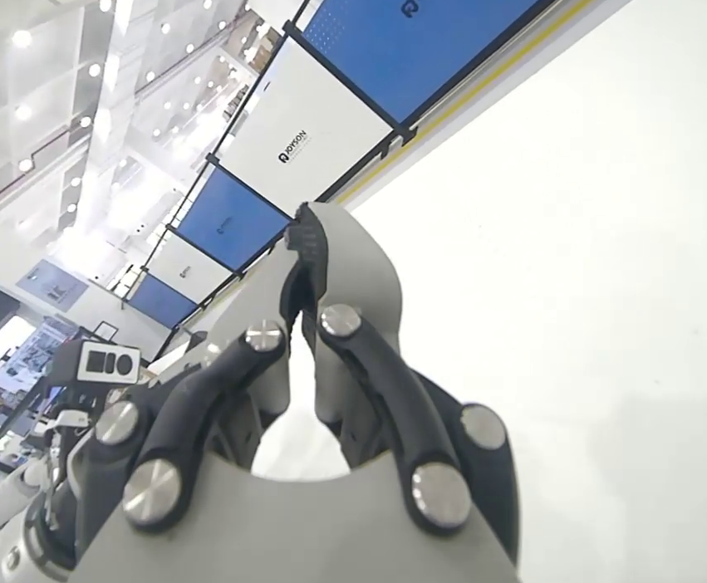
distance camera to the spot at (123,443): 0.07 m.
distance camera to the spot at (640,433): 0.19 m.
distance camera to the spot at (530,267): 0.29 m.
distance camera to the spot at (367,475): 0.07 m.
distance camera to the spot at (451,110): 2.15 m.
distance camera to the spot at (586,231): 0.27 m.
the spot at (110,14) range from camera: 4.37 m.
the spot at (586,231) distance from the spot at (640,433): 0.13 m.
